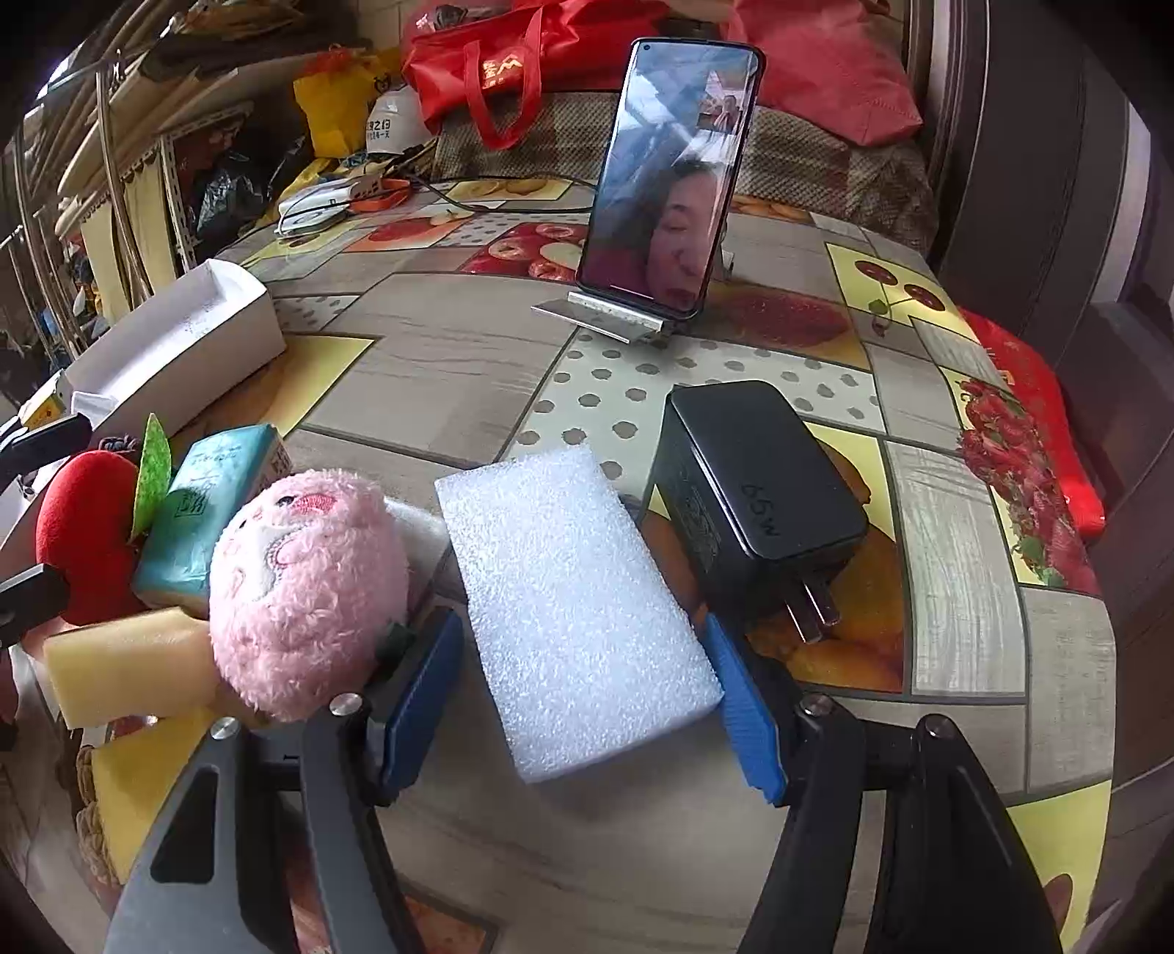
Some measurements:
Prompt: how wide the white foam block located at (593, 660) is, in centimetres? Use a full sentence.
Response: From the image, the width of the white foam block located at (593, 660) is estimated at 4.8 centimetres.

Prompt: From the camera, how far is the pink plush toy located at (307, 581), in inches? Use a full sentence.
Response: From where the picture was taken, the pink plush toy located at (307, 581) is about 3.4 inches away.

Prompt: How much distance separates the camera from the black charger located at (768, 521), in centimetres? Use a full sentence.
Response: Looking through the camera, the black charger located at (768, 521) is about 10.3 centimetres away.

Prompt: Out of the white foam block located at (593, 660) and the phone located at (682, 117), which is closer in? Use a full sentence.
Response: Out of the white foam block located at (593, 660) and the phone located at (682, 117), closest to the camera is the white foam block.

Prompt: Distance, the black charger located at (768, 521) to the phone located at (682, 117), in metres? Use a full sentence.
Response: Going straight from the black charger located at (768, 521) to the phone located at (682, 117) covers 0.198 metres.

